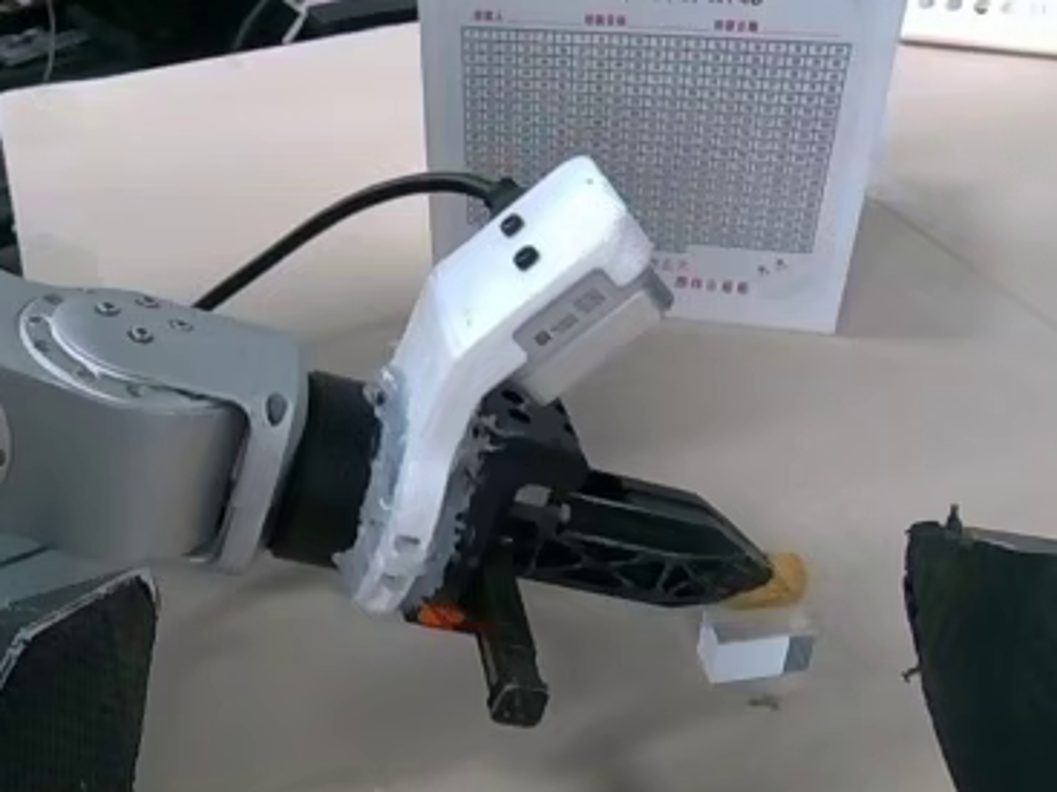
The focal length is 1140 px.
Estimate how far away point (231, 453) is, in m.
0.256
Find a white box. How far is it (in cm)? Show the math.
Location: (672, 12)
Opposite edges: (423, 68), (886, 90)
Apparent size = √((886 - 423)² + (90 - 68)²) = 464 px
Physical size ≈ 16.4 cm
Distance from the camera = focal length × physical size / apparent size = 1140 × 16.4 / 464 = 40.3 cm
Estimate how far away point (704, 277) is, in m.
0.430
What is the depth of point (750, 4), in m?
0.372
